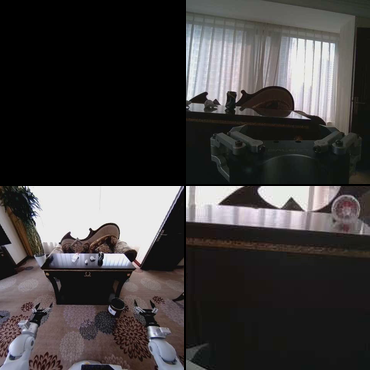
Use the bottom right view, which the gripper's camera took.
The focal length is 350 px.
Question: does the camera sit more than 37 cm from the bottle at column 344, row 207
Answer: yes

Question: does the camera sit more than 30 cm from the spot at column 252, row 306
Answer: yes

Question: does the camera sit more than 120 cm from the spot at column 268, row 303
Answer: no

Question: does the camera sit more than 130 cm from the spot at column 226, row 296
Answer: no

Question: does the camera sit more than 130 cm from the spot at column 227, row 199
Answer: yes

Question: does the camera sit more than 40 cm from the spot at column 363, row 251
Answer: yes

